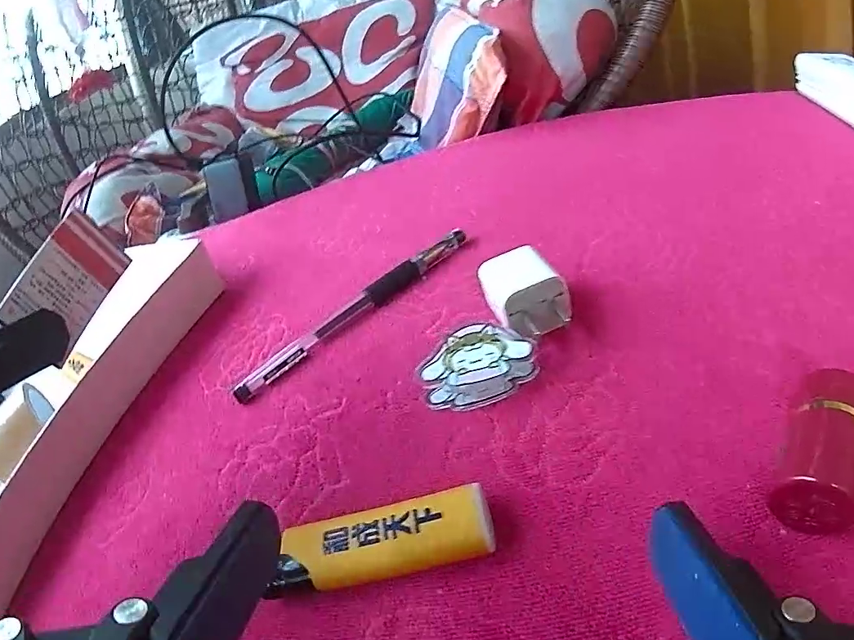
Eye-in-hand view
Width of the white charger plug please. Measure in mm.
Answer:
30 millimeters
What is the true 3D distance from the red cylinder located at (x=824, y=450) to the pen located at (x=346, y=320)?
A) 105 millimeters
B) 207 millimeters
C) 53 millimeters
Answer:
B
How much is the distance from the white charger plug located at (x=526, y=291) to the cartoon charm located at (x=481, y=369)?
A) 137 millimeters
B) 69 millimeters
C) 273 millimeters
D) 35 millimeters
Answer:
D
